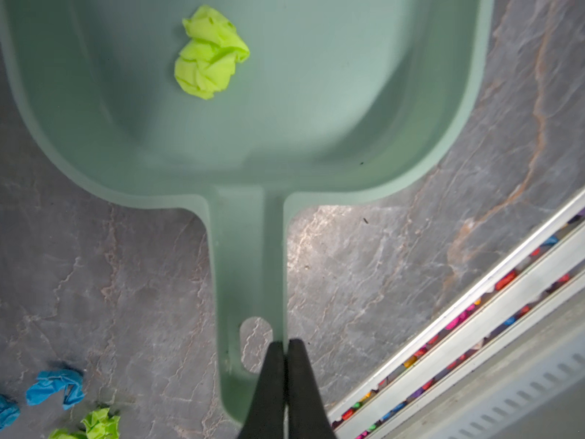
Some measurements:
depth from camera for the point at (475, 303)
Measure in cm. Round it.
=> 16 centimetres
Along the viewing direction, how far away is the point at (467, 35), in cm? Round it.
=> 7 centimetres
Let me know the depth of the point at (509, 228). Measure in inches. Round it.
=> 5 inches
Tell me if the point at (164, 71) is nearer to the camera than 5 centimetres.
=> no
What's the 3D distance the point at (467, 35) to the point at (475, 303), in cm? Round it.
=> 15 centimetres
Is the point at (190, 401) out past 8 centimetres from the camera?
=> yes
